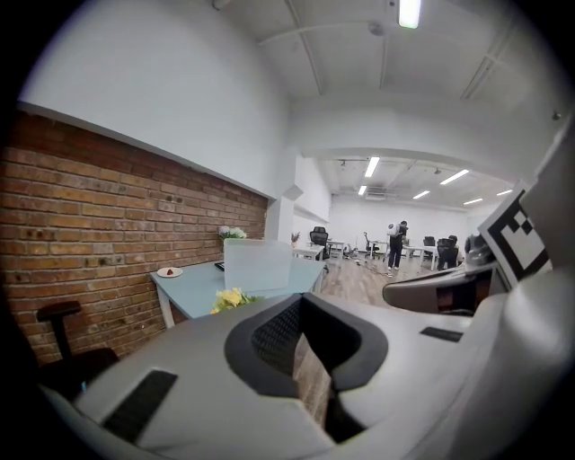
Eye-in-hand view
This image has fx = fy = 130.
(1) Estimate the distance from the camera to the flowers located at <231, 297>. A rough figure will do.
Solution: The photo places the flowers located at <231, 297> at a depth of 0.4 meters.
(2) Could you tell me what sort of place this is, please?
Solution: It looks like an open office with white walls, a brick wall section and a wood-look floor.
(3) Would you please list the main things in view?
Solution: Gripper, blue table, flowers, translucent panel, small plate, chairs, desks, person, ceiling lights
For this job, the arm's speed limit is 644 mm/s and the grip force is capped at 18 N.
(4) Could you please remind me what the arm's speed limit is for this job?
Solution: 644 mm/s
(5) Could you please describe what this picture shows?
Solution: A wide, fisheye-like view past a grey gripper shows a light blue table beside a brick wall, with a person standing among desks and chairs in the room beyond.
